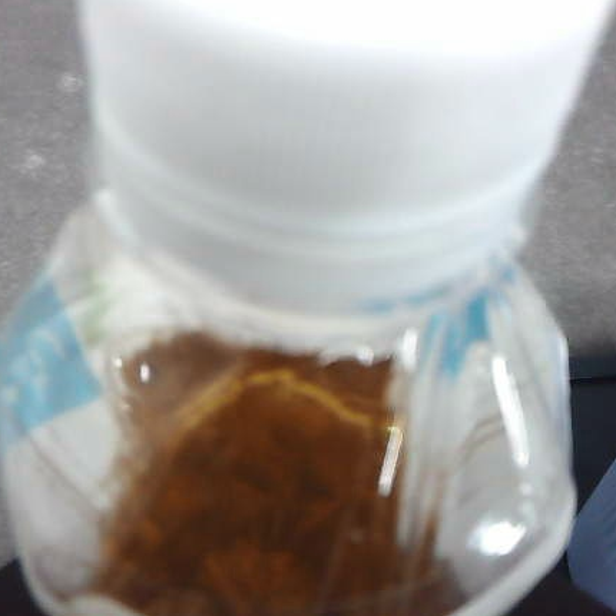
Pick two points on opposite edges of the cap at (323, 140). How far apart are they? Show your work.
Physical size: about 26.0 cm
Endpoints: (99, 140), (556, 140)
Size in pixels = 556 - 99 = 457 px
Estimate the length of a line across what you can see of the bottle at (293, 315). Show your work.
Physical size: about 23.8 cm
Endpoints: (13, 315), (549, 315)
Size in pixels = 549 - 13 = 536 px
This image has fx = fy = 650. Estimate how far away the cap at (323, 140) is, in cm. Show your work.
Distance from the camera = focal length * physical size / size in pixels = 650 * 26.0 / 457 = 37.0 cm
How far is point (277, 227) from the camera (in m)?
0.329
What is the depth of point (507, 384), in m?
0.267
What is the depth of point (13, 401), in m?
0.254
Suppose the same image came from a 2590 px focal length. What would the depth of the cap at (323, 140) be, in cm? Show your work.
Distance from the camera = focal length * physical size / size in pixels = 2590 * 26.0 / 457 = 147.4 cm
